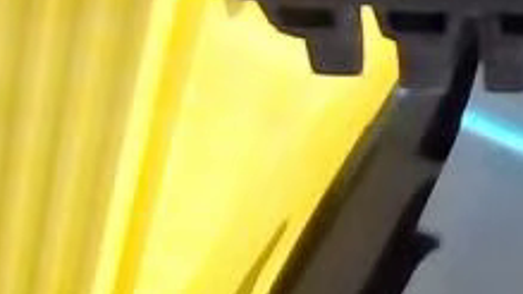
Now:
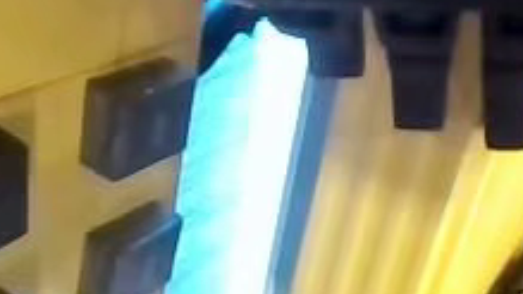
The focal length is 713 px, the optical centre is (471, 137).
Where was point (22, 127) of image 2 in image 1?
out of view
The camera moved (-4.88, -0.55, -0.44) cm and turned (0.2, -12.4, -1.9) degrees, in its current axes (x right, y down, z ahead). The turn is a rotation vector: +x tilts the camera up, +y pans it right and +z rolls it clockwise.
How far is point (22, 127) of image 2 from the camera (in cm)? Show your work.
Match in image 1: out of view, so can't triangulate
Depth by eye ≈ 74.1 cm
